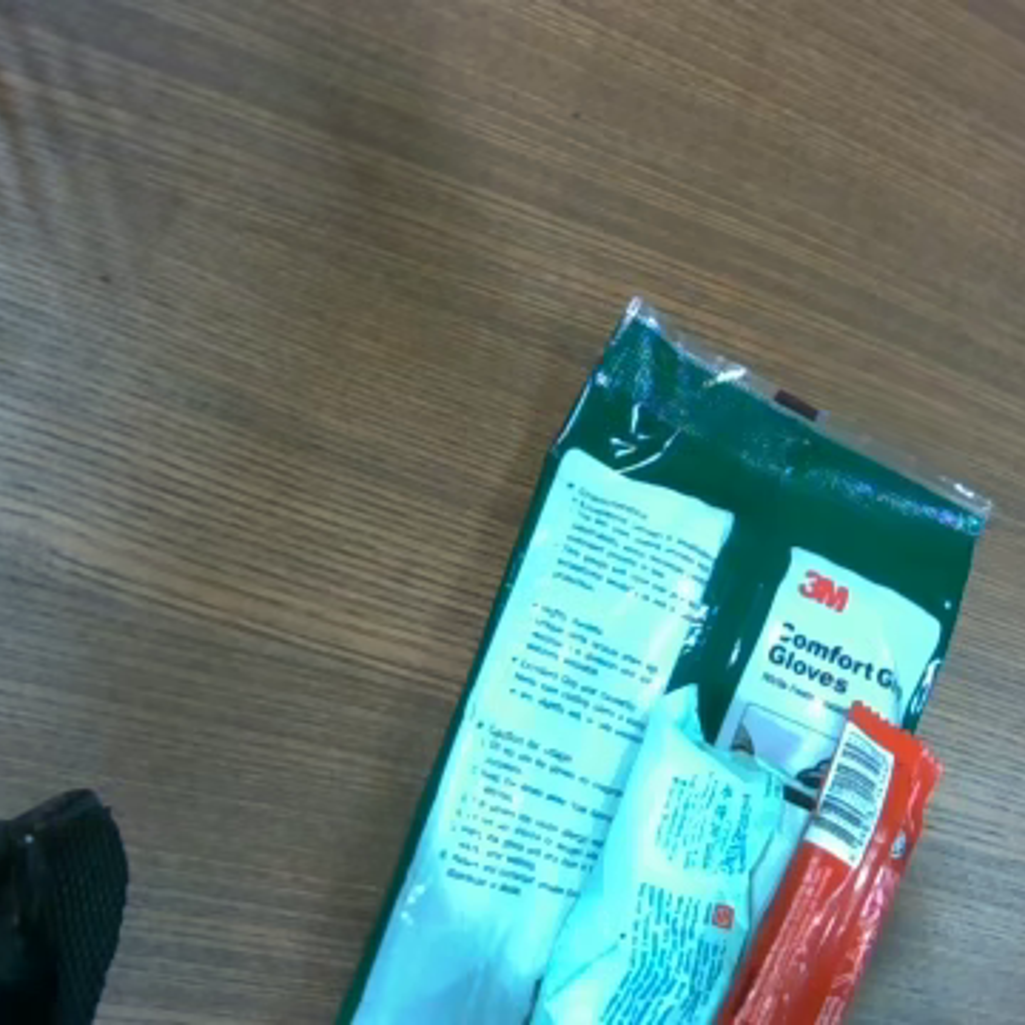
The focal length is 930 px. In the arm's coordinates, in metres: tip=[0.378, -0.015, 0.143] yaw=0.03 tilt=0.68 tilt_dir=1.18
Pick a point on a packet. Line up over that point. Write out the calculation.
Packet: at (738, 565)
Going straight down, the gripper lands at: (411, 731)
Error right in the image ≈ 0.087 m
Error up in the image ≈ 0.046 m
Image right, in the arm's axes = (cos(yaw), sin(yaw)) = (cos(0.03), sin(0.03)) = (1.000, 0.030)
Image up, in the arm's axes = (-sin(yaw), cos(yaw)) = (-0.030, 1.000)
Move = error right * image right + error up * image up = 0.087 * (1.000, 0.030) + 0.046 * (-0.030, 1.000) = (0.086, 0.049) m
New position = tip + move = (0.378, -0.015) + (0.086, 0.049) = (0.464, 0.034) m
Length of the move = sqrt(0.086^2 + 0.049^2) = 0.099 m
Already lined up (within 0.02 m)? 0.099 >= 0.02, so no
